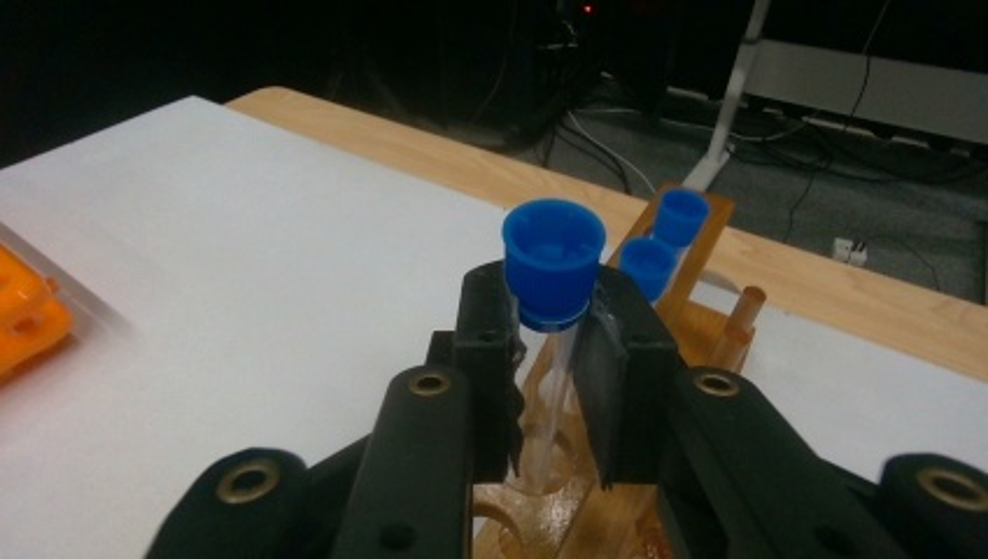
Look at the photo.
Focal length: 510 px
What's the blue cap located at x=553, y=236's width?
1.3 cm
